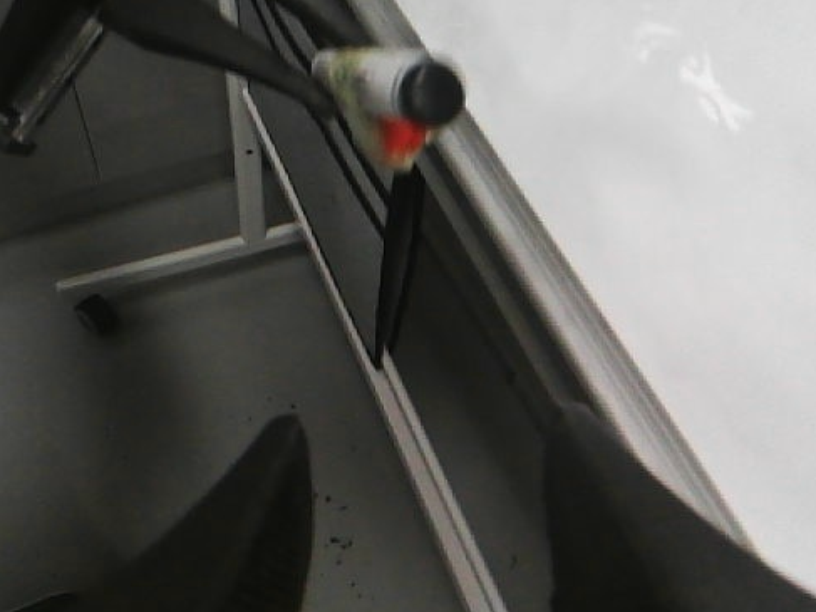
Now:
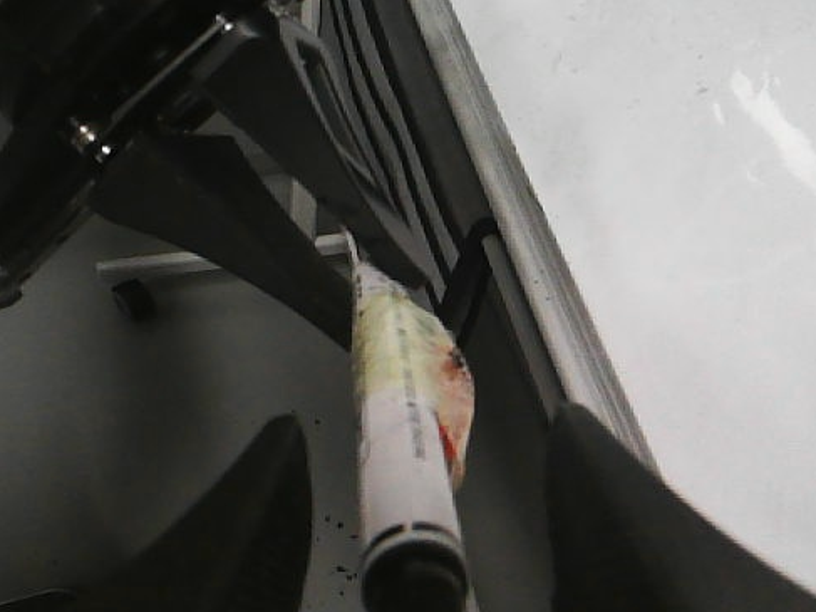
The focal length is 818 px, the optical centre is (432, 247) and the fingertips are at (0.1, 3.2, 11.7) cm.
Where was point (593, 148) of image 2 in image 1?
[481, 18]
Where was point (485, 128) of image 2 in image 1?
[390, 24]
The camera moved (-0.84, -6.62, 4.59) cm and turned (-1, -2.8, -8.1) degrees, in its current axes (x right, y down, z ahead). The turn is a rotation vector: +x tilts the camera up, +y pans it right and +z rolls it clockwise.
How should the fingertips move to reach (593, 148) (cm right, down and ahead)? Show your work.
In image 1: (481, 18)
Lens distortion: small
With the camera's turn undone = (481, 18) rotated by (1, 2.8, 8.1) degrees = (555, 13)
Parallax in y = 13 - 148 = -135 px
Pixels from centre = 13 - 247 = -234 px
Depth = (focal length * move down - pixels from centre * move ahead) / parallax = (818 * (-6.62) - (-234) * 4.59) / (-135) = (-5415.16 - (-1074.06)) / (-135) = -4341.1 / (-135) = 32.2 cm
Right of the camera = (x - centre x) * depth / focal length = (593 - 432) * 32.2 / 818 = 6.3 cm
Down from the camera = (y - centre y) * depth / focal length = (148 - 247) * 32.2 / 818 = -3.9 cm
From the fingertips = (right, down, depth) - fingertips = (6.3, -3.9, 32.2) - (0.1, 3.2, 11.7) = (6.2, -7.1, 20.5) cm
Would the fingertips close on that exact spot? no
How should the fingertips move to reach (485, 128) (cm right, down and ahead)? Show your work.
In image 1: (390, 24)
Lens distortion: small
With the camera's turn undone = (390, 24) rotated by (1, 2.8, 8.1) degrees = (463, 8)
Parallax in y = 8 - 128 = -120 px
Pixels from centre = 8 - 247 = -239 px
Depth = (focal length * move down - pixels from centre * move ahead) / parallax = (818 * (-6.62) - (-239) * 4.59) / (-120) = (-5415.16 - (-1097.01)) / (-120) = -4318.15 / (-120) = 36.0 cm
Right of the camera = (x - centre x) * depth / focal length = (485 - 432) * 36.0 / 818 = 2.3 cm
Down from the camera = (y - centre y) * depth / focal length = (128 - 247) * 36.0 / 818 = -5.2 cm
From the fingertips = (right, down, depth) - fingertips = (2.3, -5.2, 36.0) - (0.1, 3.2, 11.7) = (2.2, -8.4, 24.3) cm
Would the fingertips close on that exact spot? no
